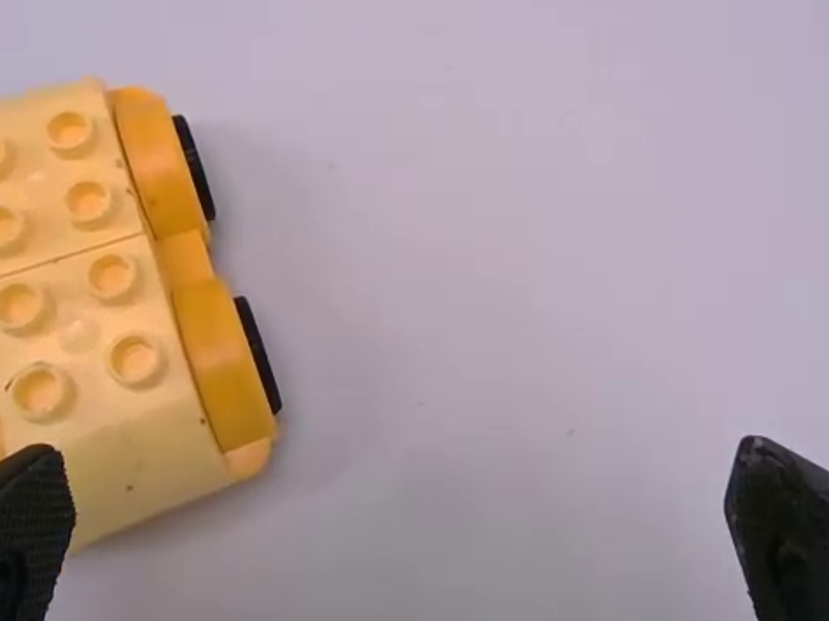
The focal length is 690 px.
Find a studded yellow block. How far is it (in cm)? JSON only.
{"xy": [53, 221], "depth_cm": 12.9}
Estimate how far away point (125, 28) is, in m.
0.194
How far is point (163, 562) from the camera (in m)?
0.144
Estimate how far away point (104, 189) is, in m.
0.129
